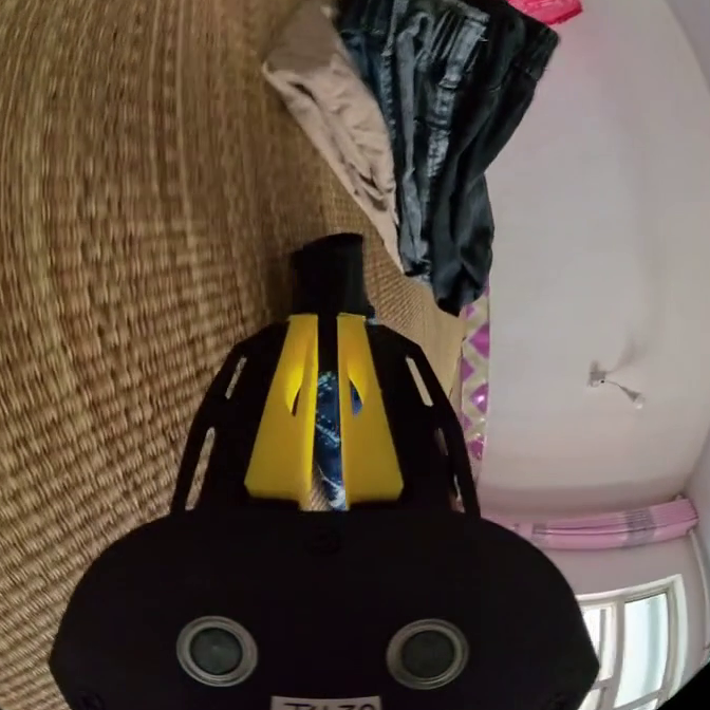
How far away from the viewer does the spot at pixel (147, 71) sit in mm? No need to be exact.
~68 millimetres
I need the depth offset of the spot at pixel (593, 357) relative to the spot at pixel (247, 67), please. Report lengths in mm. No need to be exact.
~1328 millimetres
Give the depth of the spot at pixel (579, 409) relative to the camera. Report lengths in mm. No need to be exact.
~1590 millimetres
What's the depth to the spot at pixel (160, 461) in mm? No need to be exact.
~107 millimetres
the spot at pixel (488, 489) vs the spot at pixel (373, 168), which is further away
the spot at pixel (488, 489)
